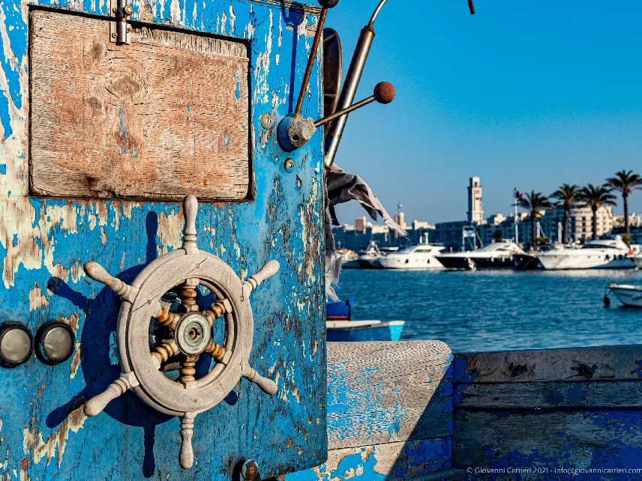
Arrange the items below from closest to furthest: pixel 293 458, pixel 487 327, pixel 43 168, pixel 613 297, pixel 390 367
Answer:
1. pixel 43 168
2. pixel 293 458
3. pixel 390 367
4. pixel 487 327
5. pixel 613 297

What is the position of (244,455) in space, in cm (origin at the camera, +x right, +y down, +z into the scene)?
(-28, 81, 258)

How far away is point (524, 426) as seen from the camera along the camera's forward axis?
3225 mm

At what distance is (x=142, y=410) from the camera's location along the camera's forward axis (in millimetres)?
2400

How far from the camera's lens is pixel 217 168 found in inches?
100

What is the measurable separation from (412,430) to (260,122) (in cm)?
162

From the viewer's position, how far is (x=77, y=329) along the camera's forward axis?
7.50 feet

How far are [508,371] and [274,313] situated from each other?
4.19 ft

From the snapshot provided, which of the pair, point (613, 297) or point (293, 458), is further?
point (613, 297)

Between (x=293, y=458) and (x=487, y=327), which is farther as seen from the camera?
(x=487, y=327)

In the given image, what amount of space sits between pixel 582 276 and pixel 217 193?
69.0 meters

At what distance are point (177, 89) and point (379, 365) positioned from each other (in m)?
1.57

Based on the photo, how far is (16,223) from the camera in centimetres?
219

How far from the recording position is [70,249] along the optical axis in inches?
89.1

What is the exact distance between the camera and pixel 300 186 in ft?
8.80

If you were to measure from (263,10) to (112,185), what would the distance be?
89cm

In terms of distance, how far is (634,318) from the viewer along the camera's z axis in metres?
30.0

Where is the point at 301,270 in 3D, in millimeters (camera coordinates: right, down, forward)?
(-74, 116, 2683)

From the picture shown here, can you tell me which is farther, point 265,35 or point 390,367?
point 390,367

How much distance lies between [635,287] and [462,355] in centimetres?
3136

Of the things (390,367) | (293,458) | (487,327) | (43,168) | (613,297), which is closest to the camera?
(43,168)

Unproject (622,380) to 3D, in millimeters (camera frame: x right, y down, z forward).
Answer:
(1396, 651, 3094)

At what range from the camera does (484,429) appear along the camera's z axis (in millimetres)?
3280
